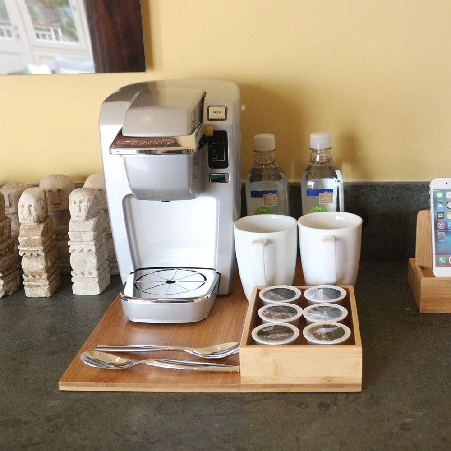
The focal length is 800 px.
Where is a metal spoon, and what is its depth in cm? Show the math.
Location: (128, 363)
Edges: (80, 357), (238, 368)
Apparent size = √((238 − 80)² + (368 − 357)²) = 158 px
Real size ≈ 17.2 cm
Distance from the camera = focal length × real size / apparent size = 800 × 17.2 / 158 = 87.1 cm
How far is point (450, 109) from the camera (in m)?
1.077
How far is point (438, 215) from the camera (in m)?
0.973
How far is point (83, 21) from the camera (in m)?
1.069
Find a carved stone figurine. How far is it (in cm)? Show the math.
Location: (37, 245)
Edges: (32, 188), (43, 296)
Apparent size = √((43 − 32)² + (296 − 188)²) = 109 px
Real size ≈ 14.3 cm
Distance from the camera = focal length × real size / apparent size = 800 × 14.3 / 109 = 105.0 cm
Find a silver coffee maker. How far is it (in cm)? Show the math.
Location: (173, 193)
Edges: (172, 321), (173, 80)
Apparent size = √((173 − 172)² + (321 − 80)²) = 241 px
Real size ≈ 29.1 cm
Distance from the camera = focal length × real size / apparent size = 800 × 29.1 / 241 = 96.6 cm
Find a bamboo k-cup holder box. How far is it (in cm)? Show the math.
Location: (302, 355)
Edges: (239, 352), (361, 358)
Apparent size = √((361 − 239)² + (358 − 352)²) = 122 px
Real size ≈ 12.6 cm
Distance from the camera = focal length × real size / apparent size = 800 × 12.6 / 122 = 82.6 cm
